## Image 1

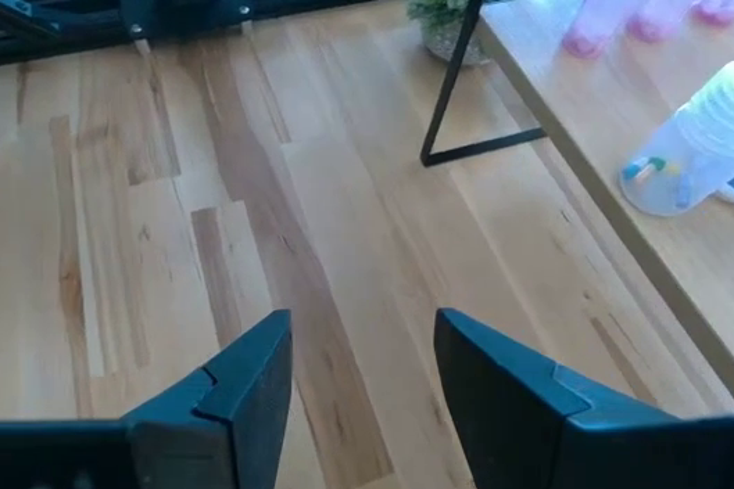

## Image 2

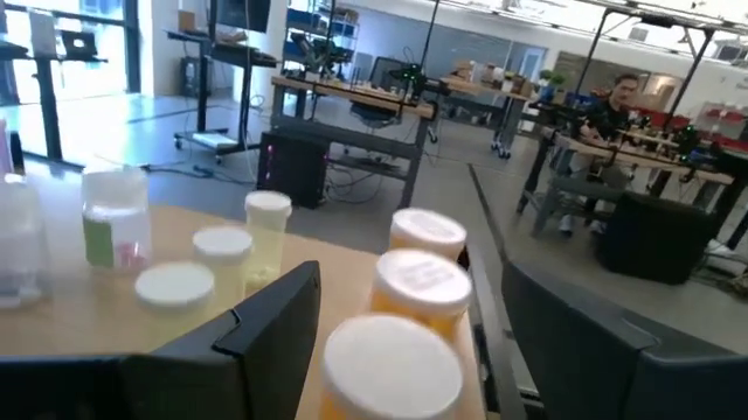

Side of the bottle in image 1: right.
